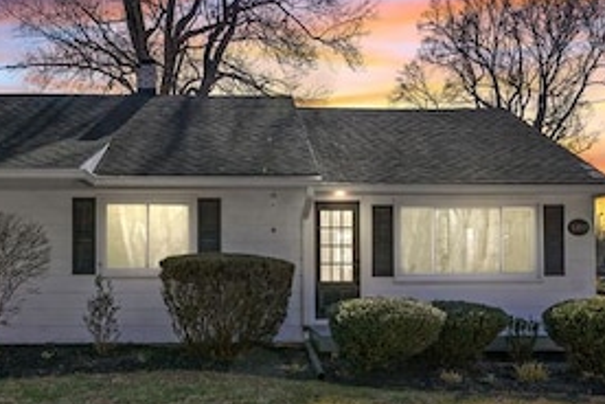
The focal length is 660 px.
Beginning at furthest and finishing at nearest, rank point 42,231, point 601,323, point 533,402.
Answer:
point 42,231
point 601,323
point 533,402

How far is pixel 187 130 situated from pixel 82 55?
11794 mm

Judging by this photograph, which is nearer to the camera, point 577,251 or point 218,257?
point 218,257

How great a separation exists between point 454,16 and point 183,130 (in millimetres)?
23306

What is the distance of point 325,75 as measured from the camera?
2369 cm

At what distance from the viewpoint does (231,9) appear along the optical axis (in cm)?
2288

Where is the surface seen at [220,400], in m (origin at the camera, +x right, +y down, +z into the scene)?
(-0.84, 2.00, 6.46)

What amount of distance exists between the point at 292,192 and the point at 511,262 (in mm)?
4028

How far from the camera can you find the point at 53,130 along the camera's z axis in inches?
465

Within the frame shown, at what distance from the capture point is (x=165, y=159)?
1089 cm

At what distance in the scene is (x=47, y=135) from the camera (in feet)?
37.8

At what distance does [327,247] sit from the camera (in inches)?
450

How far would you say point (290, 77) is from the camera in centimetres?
2320

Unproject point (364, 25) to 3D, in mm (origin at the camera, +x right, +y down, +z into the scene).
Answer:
(2004, -5833, 23283)

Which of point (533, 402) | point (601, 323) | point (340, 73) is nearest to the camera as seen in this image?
point (533, 402)

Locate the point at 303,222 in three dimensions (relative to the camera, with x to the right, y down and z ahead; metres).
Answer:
(-0.01, 0.37, 11.03)

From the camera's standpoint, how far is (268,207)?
35.3 feet

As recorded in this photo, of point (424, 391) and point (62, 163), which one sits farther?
point (62, 163)

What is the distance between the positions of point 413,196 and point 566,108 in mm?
22802

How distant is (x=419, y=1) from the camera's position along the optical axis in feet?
105

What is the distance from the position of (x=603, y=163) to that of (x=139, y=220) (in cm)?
2636

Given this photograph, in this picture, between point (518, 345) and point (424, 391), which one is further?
point (518, 345)

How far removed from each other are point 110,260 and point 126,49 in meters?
13.7
